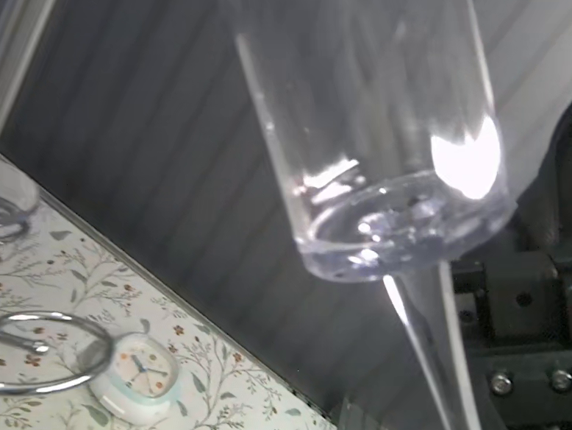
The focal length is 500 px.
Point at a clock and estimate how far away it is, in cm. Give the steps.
Pixel: (134, 386)
Edge pixels: (111, 363), (173, 401)
Size in the image = sqrt((173 - 111)**2 + (401 - 363)**2) = 73 px
Physical size ~ 8.3 cm
Depth = focal length * physical size / size in the image = 500 * 8.3 / 73 = 56.8 cm
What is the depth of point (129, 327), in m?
0.667
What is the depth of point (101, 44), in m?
0.742
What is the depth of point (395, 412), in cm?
82.8
